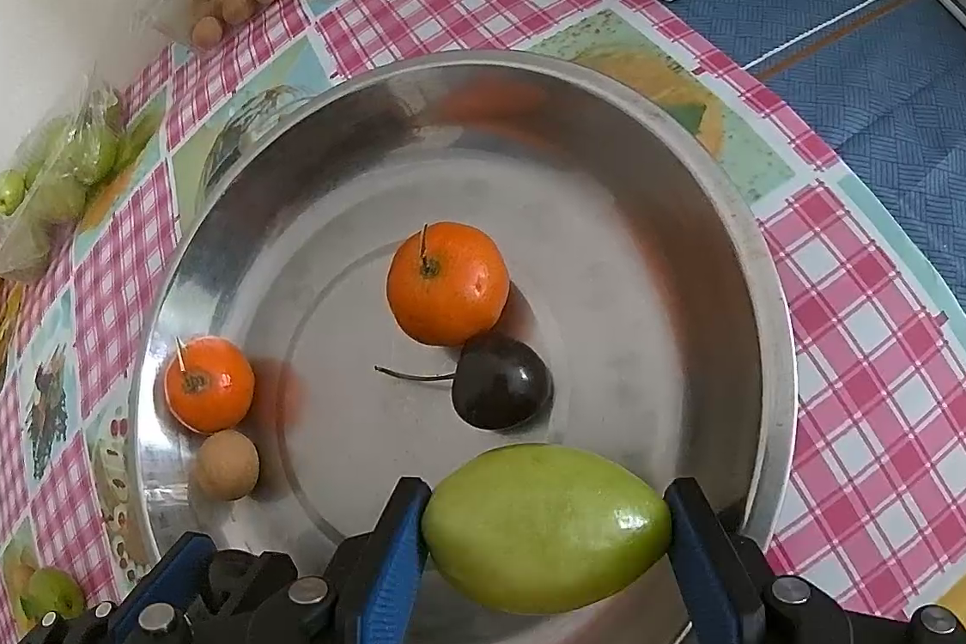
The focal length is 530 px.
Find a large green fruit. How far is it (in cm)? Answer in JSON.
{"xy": [533, 525], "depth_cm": 9.9}
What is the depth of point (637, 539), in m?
0.10
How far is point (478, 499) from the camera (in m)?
0.10
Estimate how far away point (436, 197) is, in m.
0.18
